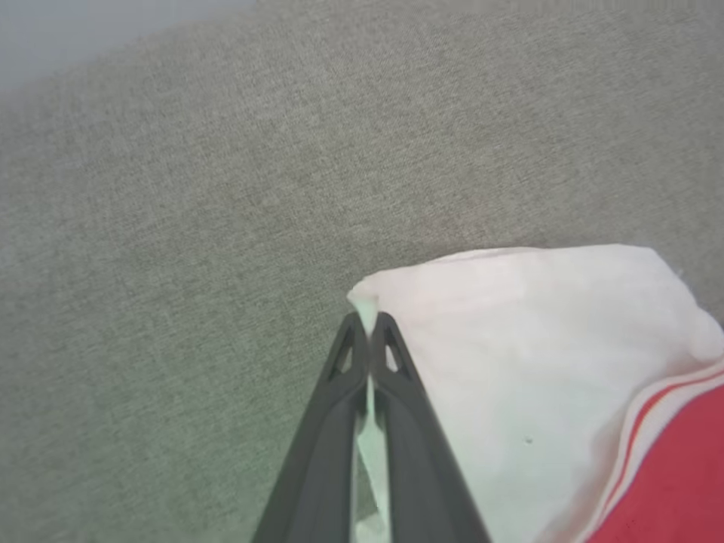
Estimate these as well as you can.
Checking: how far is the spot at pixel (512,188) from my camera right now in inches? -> 5.9 inches
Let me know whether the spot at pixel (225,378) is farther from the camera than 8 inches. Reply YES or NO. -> NO
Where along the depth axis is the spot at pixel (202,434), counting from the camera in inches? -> 5.4 inches
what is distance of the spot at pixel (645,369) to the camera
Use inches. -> 5.3 inches
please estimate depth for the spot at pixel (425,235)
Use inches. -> 5.7 inches
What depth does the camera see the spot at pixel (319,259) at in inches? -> 5.6 inches
